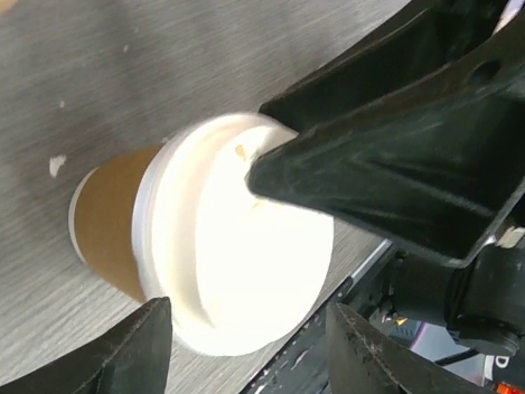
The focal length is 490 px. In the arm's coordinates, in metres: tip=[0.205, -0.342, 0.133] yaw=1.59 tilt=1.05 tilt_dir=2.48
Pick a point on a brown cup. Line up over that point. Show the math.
Brown cup: at (102, 214)
Spot straight below the gripper: (221, 303)
Offset right in the picture ≈ -0.005 m
Offset up in the picture ≈ 0.027 m
Picture right, in the arm's axes = (cos(yaw), sin(yaw)) = (cos(1.59), sin(1.59)) = (-0.019, 1.000)
Picture up, in the arm's axes = (-sin(yaw), cos(yaw)) = (-1.000, -0.019)
Move = offset right · picture right + offset up · picture up = -0.005 · (-0.019, 1.000) + 0.027 · (-1.000, -0.019) = (-0.027, -0.006) m
Target = tip + move = (0.205, -0.342) + (-0.027, -0.006) = (0.178, -0.348) m
Distance to move = √((-0.027)² + (-0.006)²) = 0.028 m
Lined up before the move (within 0.02 m)? 0.028 ≥ 0.02, so no
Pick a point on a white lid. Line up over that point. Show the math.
White lid: at (230, 247)
Spot straight below the gripper: (221, 303)
Offset right in the picture ≈ 0.004 m
Offset up in the picture ≈ 0.018 m
Picture right, in the arm's axes = (cos(yaw), sin(yaw)) = (cos(1.59), sin(1.59)) = (-0.019, 1.000)
Picture up, in the arm's axes = (-sin(yaw), cos(yaw)) = (-1.000, -0.019)
Move = offset right · picture right + offset up · picture up = 0.004 · (-0.019, 1.000) + 0.018 · (-1.000, -0.019) = (-0.018, 0.004) m
Target = tip + move = (0.205, -0.342) + (-0.018, 0.004) = (0.187, -0.338) m
Distance to move = √((-0.018)² + 0.004²) = 0.018 m
Lined up before the move (within 0.02 m)? 0.018 < 0.02, so yes
